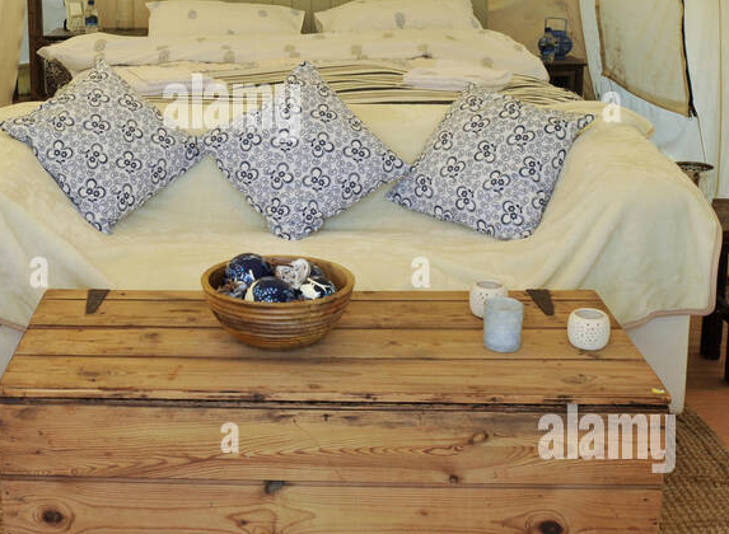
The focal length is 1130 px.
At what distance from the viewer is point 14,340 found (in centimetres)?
265

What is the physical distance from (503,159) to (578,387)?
1.15 meters

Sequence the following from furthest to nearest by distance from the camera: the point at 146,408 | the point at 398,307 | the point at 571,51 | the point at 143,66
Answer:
the point at 571,51, the point at 143,66, the point at 398,307, the point at 146,408

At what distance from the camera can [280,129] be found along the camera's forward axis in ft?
10.2

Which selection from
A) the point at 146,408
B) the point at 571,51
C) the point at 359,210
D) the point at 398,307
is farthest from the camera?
the point at 571,51

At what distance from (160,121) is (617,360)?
1.55 metres

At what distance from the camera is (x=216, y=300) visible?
209cm

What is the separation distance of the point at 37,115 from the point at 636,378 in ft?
5.69

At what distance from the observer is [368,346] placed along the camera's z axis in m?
2.16

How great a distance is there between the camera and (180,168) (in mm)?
3097

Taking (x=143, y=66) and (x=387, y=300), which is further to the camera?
(x=143, y=66)

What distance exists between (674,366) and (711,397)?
399 millimetres

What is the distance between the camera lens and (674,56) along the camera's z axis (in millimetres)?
4312

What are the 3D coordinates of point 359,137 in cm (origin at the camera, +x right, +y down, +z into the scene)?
(-2, -36, 313)

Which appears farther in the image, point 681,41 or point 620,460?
point 681,41

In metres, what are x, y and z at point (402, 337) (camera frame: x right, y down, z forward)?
(0.07, 0.13, 2.22)

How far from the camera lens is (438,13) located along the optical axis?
15.2ft

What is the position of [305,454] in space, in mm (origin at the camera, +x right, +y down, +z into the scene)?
(-105, 321, 1981)

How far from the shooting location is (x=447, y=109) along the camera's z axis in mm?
3427

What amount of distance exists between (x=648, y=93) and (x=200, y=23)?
6.01 feet

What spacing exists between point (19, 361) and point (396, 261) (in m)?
1.09

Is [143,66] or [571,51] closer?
[143,66]

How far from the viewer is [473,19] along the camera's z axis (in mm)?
4725
